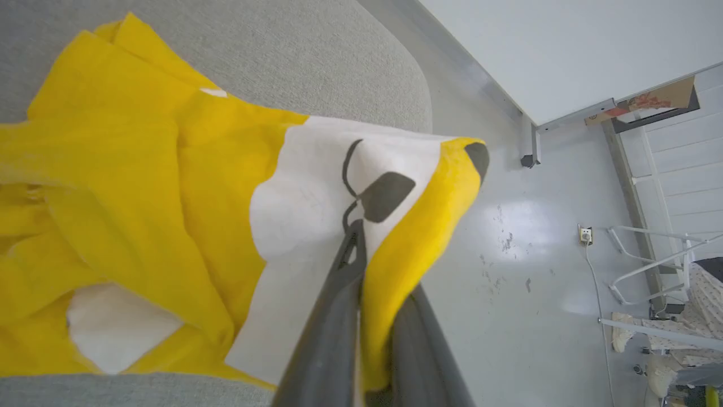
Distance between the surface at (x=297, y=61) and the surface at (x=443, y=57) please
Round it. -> 40 in
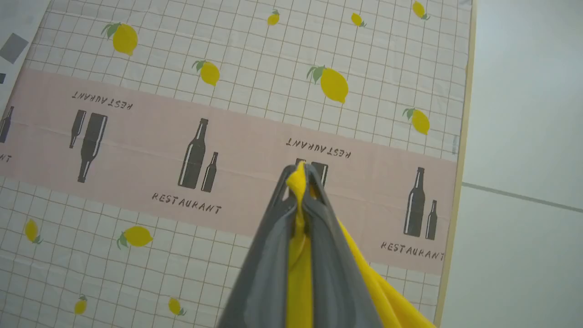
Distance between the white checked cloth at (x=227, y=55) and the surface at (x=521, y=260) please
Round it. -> 39 in
